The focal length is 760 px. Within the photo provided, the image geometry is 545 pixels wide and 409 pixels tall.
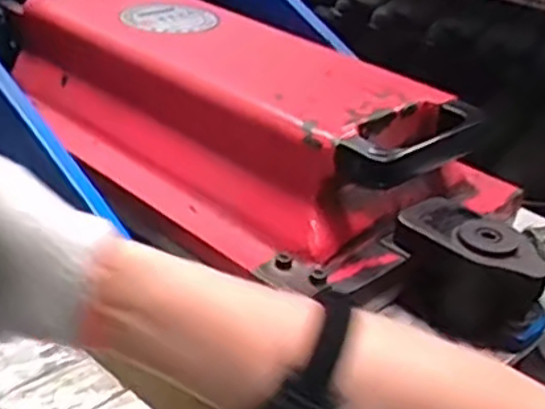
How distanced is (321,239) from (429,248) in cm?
8.1

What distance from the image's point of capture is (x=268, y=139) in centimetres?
58.3

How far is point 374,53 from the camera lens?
1364 millimetres

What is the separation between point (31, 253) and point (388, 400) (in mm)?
184

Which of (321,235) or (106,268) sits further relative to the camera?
(321,235)

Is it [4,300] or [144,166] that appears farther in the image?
[144,166]

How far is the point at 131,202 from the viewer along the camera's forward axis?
628 mm

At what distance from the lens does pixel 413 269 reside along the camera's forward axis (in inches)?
22.70

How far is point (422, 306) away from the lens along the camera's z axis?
0.58m

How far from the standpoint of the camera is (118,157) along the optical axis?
26.61 inches

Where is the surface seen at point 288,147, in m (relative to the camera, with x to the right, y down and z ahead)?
(0.012, -0.043, 0.568)

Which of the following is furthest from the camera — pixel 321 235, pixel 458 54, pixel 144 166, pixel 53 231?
pixel 458 54

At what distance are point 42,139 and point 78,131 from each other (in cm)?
11.9

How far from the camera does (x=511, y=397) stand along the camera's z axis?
36.4 centimetres

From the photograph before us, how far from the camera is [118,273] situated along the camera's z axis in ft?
1.19

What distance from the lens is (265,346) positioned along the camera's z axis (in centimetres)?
36.3

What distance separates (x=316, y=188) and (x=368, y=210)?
61mm

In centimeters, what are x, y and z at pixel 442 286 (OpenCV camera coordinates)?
(12.7, 6.2, 56.8)

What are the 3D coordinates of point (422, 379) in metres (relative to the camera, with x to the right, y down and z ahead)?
(0.072, 0.084, 0.365)

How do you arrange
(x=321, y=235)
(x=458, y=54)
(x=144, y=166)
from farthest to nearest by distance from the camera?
(x=458, y=54)
(x=144, y=166)
(x=321, y=235)

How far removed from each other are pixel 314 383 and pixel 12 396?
0.712 ft

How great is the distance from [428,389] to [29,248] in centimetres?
20.1

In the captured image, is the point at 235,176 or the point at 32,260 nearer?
the point at 32,260
